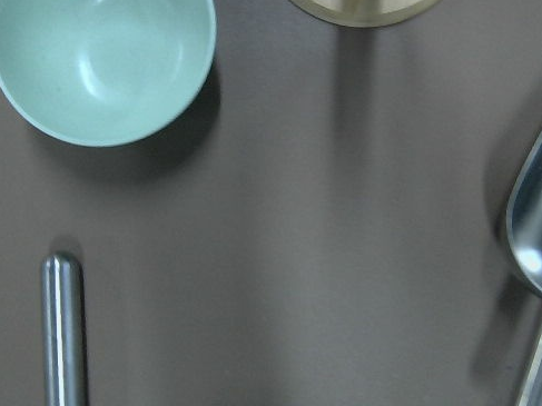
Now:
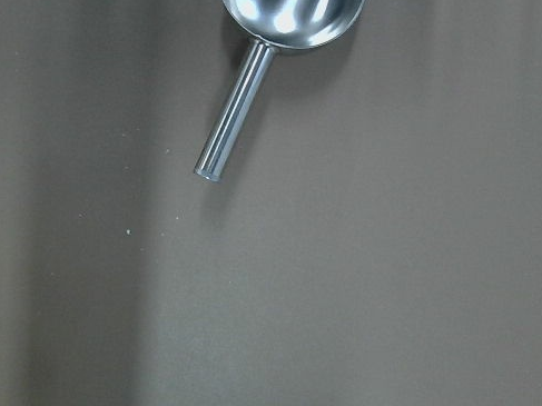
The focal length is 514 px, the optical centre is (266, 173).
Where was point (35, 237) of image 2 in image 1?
out of view
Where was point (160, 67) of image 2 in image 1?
[418, 309]
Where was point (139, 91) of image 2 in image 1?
[397, 337]
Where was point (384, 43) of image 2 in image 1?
out of view
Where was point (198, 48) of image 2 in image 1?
[459, 287]
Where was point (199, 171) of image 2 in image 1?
out of view
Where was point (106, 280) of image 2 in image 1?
out of view
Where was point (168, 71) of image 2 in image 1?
[427, 314]
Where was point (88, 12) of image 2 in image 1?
[338, 256]
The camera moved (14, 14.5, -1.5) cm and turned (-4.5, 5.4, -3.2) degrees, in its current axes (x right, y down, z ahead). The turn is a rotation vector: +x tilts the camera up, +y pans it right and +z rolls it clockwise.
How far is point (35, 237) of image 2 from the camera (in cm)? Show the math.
Same point in image 1: out of view, so can't triangulate
Depth by eye ≈ 37.6 cm
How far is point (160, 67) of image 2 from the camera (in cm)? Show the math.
Same point in image 1: (418, 309)
Lens distortion: small
Corrected for the turn = (418, 309) rotated by (4.5, -5.4, 3.2) degrees = (358, 271)
Disparity in y = 271 - 67 = 204 px
Pixels from centre = 271 - 173 = 98 px
Depth = (focal length × move down - pixels from centre × move ahead) / disparity = (514 × 14.5 - 98 × (-1.5)) / 204 = (7453 - (-147)) / 204 = 7600 / 204 = 37.3 cm
